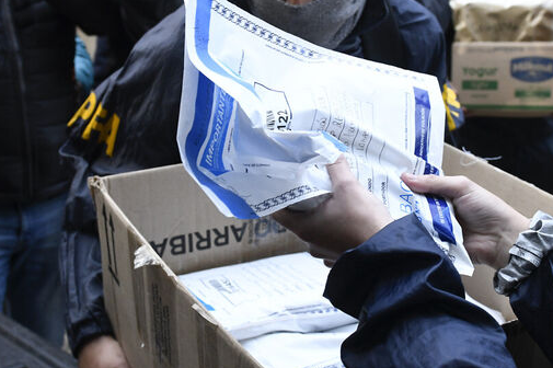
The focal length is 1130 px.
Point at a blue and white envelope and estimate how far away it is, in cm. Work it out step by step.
Pixel: (303, 119)
Edges: (183, 66), (458, 223)
Apparent size = √((458 − 183)² + (223 − 66)²) = 317 px
True size ≈ 31.0 cm
Depth = focal length × true size ÷ apparent size = 1130 × 31.0 ÷ 317 = 110.5 cm
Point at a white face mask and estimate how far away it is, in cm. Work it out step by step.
Pixel: (312, 14)
Edges: (250, 9), (361, 13)
Apparent size = √((361 − 250)² + (13 − 9)²) = 111 px
True size ≈ 15.9 cm
Depth = focal length × true size ÷ apparent size = 1130 × 15.9 ÷ 111 = 161.9 cm
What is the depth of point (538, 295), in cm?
107.0
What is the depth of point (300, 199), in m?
1.07
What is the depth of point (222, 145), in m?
1.06
